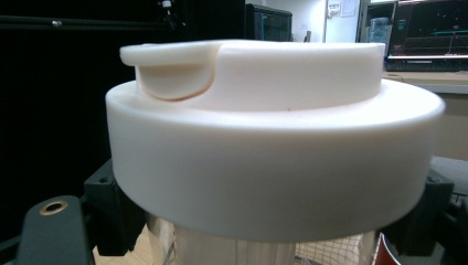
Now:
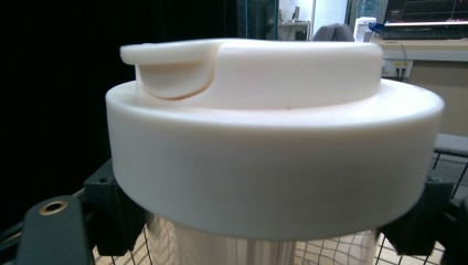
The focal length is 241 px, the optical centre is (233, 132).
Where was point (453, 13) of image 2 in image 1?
[450, 48]
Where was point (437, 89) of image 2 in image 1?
hidden
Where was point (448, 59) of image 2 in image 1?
[444, 91]
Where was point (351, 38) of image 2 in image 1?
hidden
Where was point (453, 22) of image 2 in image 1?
[450, 56]
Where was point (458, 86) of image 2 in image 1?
[456, 115]
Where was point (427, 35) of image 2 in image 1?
[427, 68]
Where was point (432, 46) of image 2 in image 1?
[429, 79]
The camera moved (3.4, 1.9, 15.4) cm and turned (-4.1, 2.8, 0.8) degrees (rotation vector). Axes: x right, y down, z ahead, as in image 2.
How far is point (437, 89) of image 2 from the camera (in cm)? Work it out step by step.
Match in image 1: hidden, so can't triangulate
Depth by eye ≈ 109.6 cm
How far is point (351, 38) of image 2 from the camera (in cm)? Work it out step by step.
Match in image 1: hidden, so can't triangulate
Depth by eye ≈ 294.9 cm
